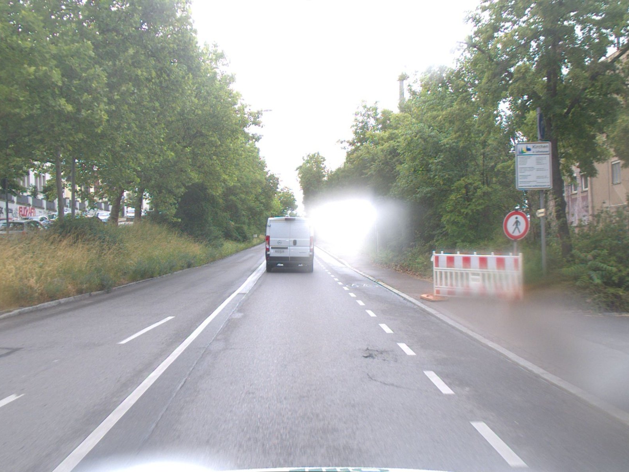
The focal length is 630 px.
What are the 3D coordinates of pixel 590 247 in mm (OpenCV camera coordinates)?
(6135, 250, 14208)

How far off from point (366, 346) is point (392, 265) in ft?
64.1

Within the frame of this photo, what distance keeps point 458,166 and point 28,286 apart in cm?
1476

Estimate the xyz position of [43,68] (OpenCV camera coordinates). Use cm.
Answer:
(-618, -365, 1437)

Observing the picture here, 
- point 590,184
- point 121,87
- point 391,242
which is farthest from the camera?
point 590,184

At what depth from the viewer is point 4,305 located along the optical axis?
42.7ft

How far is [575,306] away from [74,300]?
11.5 meters

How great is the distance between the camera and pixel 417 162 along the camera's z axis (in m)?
24.3

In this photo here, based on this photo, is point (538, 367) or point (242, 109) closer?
point (538, 367)

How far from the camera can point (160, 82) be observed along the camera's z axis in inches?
878

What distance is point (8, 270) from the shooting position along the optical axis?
1431cm

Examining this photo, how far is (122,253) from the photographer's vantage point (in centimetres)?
2381

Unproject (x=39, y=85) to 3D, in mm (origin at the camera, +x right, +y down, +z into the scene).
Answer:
(-6949, -3627, 15906)

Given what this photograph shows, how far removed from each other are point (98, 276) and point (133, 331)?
824cm

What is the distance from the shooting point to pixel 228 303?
14.1 metres

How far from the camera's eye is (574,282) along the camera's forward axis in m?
13.4

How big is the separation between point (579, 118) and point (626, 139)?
71.5 inches

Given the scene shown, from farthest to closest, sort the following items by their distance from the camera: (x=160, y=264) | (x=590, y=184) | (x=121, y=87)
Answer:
(x=590, y=184) > (x=160, y=264) > (x=121, y=87)

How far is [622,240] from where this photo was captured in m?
13.7

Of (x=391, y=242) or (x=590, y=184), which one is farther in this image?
(x=590, y=184)

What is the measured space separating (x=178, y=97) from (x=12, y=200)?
36.9 meters

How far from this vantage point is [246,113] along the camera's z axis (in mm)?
37980

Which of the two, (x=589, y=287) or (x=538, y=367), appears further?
(x=589, y=287)
